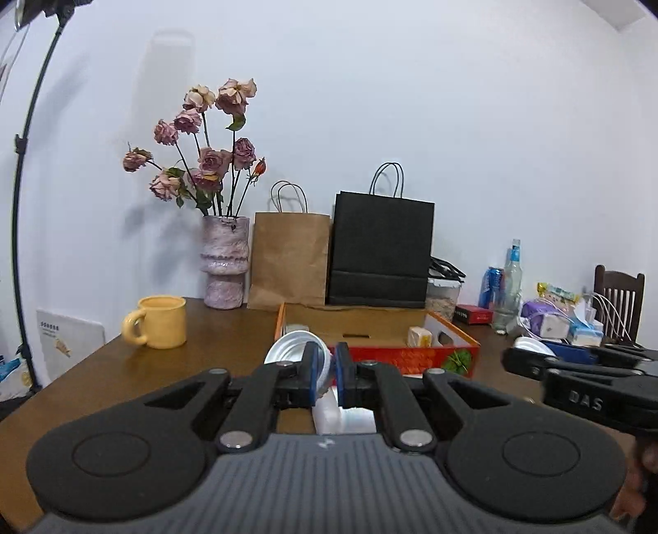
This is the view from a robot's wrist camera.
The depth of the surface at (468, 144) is 83 centimetres.
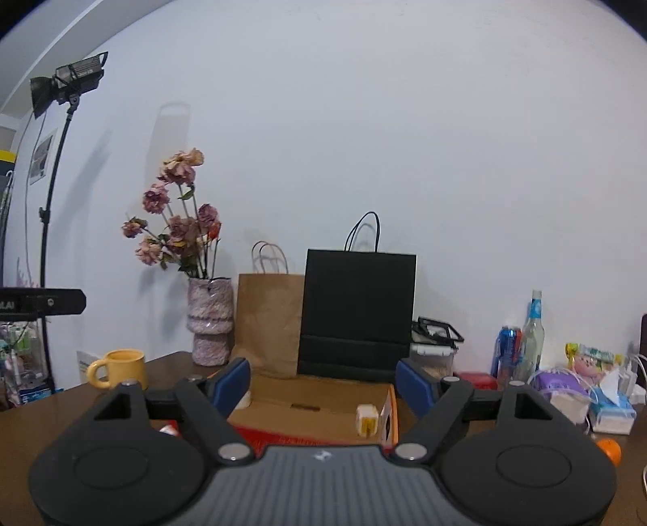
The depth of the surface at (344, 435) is 47 centimetres.
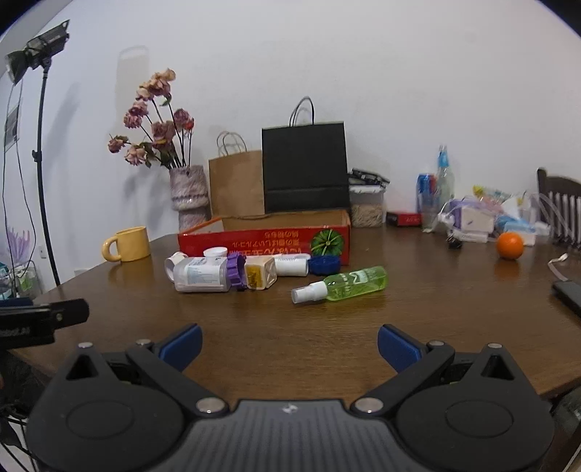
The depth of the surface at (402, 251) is 53 centimetres.
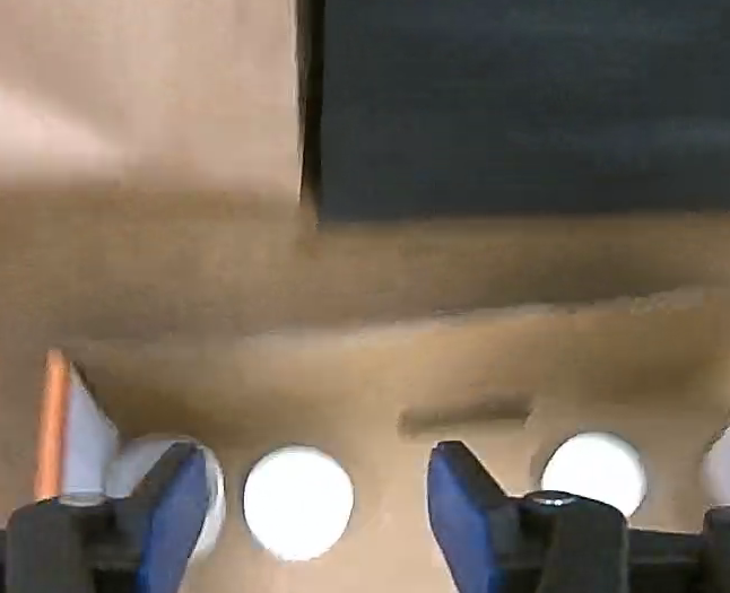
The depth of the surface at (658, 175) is 44 centimetres.
